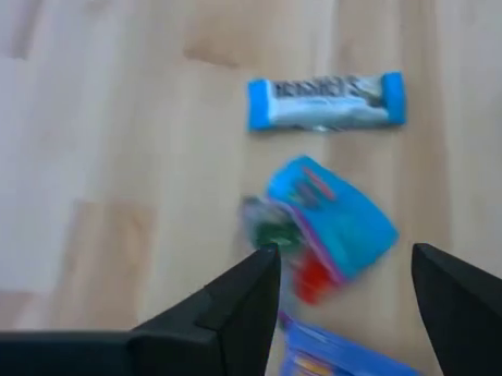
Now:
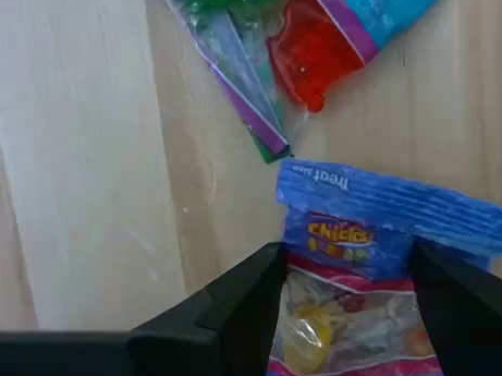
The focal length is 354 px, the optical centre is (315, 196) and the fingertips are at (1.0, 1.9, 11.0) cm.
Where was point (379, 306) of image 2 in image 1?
out of view
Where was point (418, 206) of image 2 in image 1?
[361, 359]
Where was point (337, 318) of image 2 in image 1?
out of view
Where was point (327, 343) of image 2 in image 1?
out of view
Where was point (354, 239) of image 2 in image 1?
[321, 373]
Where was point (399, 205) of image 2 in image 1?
[350, 356]
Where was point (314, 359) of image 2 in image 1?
out of view
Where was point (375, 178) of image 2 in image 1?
[339, 340]
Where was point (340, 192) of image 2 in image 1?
[319, 343]
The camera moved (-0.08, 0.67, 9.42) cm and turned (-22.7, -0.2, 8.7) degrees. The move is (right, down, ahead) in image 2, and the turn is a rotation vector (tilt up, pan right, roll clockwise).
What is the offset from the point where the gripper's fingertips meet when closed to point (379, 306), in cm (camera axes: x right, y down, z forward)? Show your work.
Same point in image 1: out of view, so can't triangulate
Depth ≈ 10.4 cm
Right of the camera = (x - centre x) * depth / focal length = (379 - 315) * 10.4 / 354 = 1.9 cm
Down from the camera = (y - centre y) * depth / focal length = (306 - 196) * 10.4 / 354 = 3.2 cm
Offset = (right, down, depth) - fingertips = (1.9, 3.2, 10.4) - (1.0, 1.9, 11.0) = (0.9, 1.3, -0.6) cm
Would closing now pinch that exact spot? maybe
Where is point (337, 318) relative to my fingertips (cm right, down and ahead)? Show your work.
Same point in image 1: out of view, so can't triangulate
Depth ≈ 10.5 cm
Right of the camera = (x - centre x) * depth / focal length = (337 - 315) * 10.5 / 354 = 0.7 cm
Down from the camera = (y - centre y) * depth / focal length = (318 - 196) * 10.5 / 354 = 3.6 cm
Offset = (right, down, depth) - fingertips = (0.7, 3.6, 10.5) - (1.0, 1.9, 11.0) = (-0.3, 1.7, -0.5) cm
Would closing now pinch that exact spot? maybe
